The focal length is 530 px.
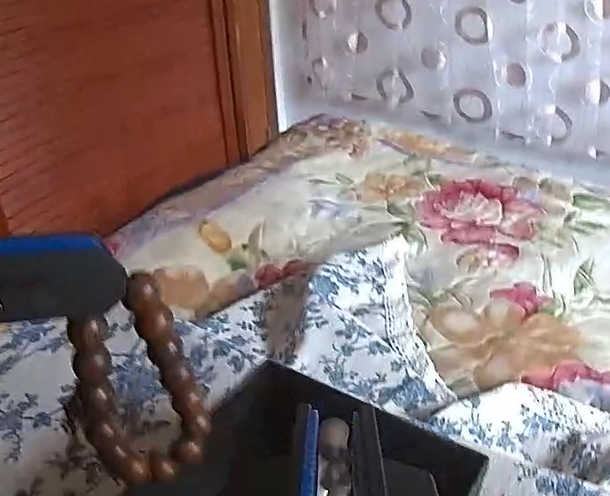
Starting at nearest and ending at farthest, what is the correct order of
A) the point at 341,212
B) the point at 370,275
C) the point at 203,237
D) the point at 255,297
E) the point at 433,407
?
the point at 433,407, the point at 255,297, the point at 370,275, the point at 203,237, the point at 341,212

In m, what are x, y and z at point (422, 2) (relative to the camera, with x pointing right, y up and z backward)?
(0.434, 0.949, -1.833)

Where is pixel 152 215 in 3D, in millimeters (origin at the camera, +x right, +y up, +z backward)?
(-304, 68, -1029)

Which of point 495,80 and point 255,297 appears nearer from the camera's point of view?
point 255,297

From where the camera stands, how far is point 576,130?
5.754 ft

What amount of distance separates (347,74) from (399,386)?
5.828 ft

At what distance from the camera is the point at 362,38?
203.9 centimetres

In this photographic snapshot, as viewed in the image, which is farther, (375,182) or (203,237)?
(375,182)

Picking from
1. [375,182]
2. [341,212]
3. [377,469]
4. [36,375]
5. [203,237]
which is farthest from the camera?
[375,182]

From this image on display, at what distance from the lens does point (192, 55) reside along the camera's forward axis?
1193mm

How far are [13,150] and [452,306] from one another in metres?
0.816

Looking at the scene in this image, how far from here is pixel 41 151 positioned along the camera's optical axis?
0.908 metres

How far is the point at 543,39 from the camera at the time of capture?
1659 mm

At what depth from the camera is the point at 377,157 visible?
1.295 metres

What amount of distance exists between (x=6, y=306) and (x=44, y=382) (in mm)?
275

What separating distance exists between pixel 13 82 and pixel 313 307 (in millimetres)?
668

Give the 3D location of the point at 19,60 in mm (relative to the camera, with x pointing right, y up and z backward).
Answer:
(-516, 346, -811)

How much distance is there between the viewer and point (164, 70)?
1133 mm

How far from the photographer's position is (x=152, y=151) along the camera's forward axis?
3.837 feet

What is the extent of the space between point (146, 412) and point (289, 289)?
0.506m

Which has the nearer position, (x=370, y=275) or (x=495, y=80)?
(x=370, y=275)

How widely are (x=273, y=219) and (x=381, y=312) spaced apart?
34.9cm

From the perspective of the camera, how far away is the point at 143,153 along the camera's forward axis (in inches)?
45.11
